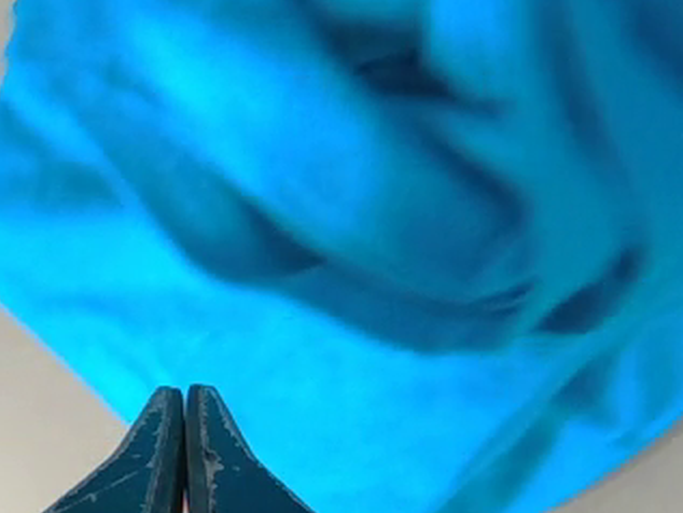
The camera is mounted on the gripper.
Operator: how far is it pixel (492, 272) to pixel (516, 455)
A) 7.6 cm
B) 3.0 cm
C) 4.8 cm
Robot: A
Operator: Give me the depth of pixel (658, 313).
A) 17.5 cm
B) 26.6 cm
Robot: A
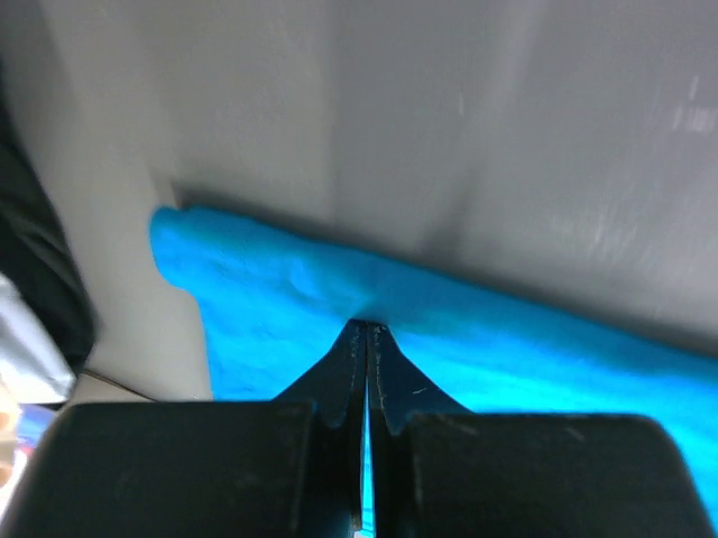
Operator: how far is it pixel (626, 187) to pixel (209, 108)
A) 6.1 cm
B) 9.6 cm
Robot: B
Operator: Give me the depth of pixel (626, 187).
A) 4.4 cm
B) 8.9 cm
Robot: B
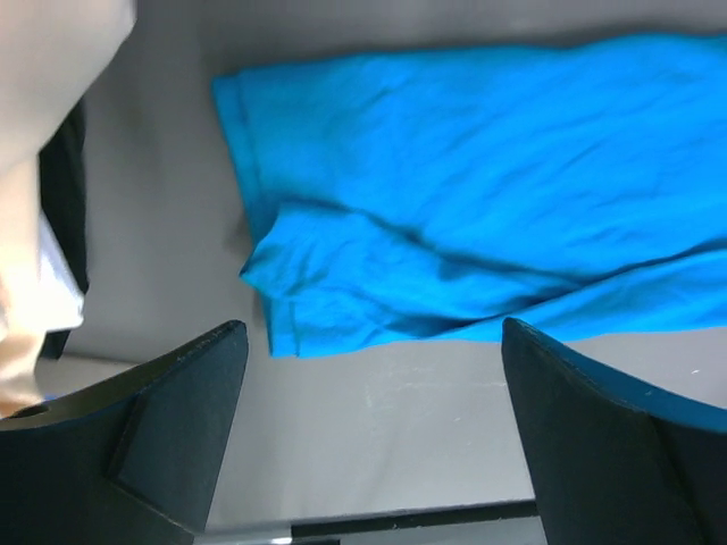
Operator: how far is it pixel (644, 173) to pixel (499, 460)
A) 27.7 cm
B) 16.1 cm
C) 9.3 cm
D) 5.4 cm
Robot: A
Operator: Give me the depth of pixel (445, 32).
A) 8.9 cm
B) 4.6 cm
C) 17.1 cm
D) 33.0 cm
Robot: C
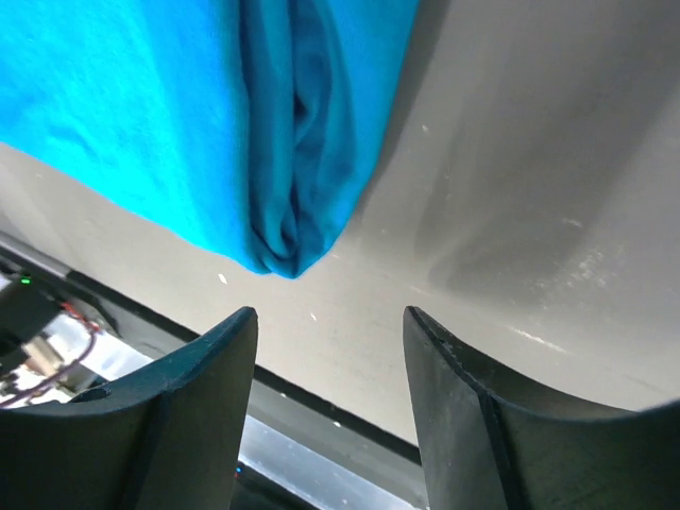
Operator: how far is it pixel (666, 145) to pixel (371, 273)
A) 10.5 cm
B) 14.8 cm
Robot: A
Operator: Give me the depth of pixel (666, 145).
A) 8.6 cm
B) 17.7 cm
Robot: A
